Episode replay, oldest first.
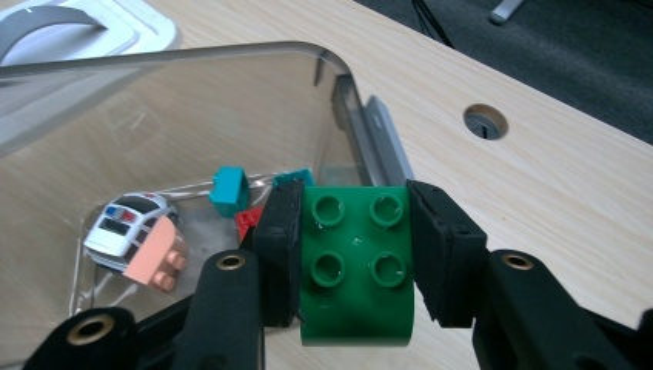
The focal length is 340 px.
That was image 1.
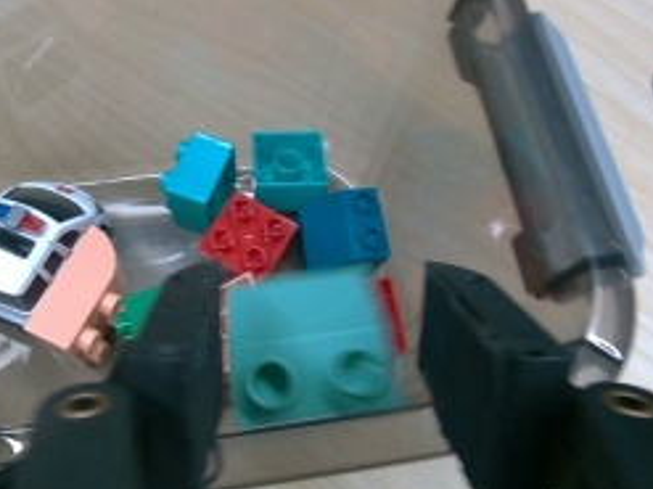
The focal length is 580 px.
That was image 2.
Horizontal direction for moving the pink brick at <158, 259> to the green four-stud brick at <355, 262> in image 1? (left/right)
right
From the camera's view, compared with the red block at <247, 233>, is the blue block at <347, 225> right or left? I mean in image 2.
right
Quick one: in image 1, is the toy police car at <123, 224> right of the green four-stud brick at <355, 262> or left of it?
left
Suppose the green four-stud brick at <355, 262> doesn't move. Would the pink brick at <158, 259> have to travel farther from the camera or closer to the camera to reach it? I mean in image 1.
closer
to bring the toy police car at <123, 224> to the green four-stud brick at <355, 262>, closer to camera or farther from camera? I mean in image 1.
closer
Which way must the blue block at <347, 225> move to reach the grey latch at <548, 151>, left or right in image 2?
right
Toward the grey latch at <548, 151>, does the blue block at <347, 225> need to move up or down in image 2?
up
